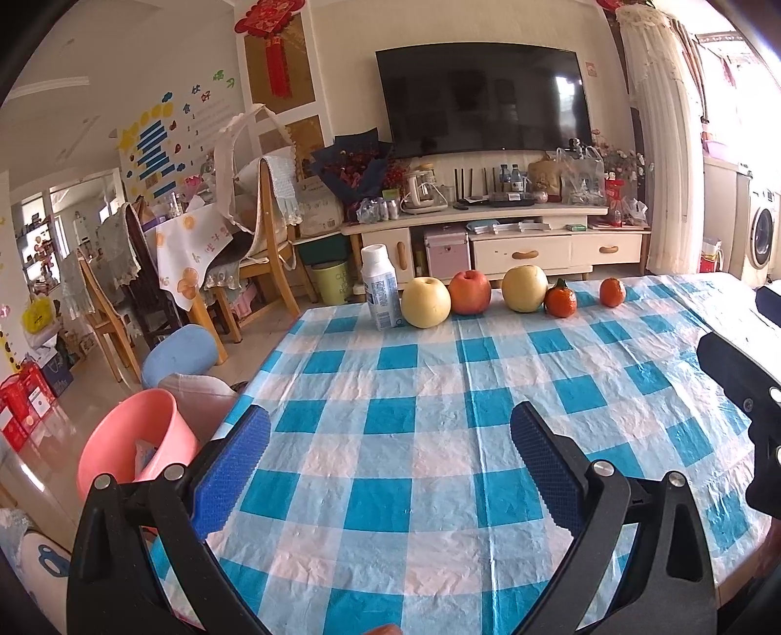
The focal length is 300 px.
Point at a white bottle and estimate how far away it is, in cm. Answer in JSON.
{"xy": [378, 272], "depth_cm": 45.2}
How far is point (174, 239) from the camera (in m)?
1.05
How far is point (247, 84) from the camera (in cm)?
129.3
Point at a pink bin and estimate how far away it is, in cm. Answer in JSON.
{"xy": [150, 415], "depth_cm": 33.9}
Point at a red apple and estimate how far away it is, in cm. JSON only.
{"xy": [470, 287], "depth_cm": 46.5}
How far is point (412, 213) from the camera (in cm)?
145.2
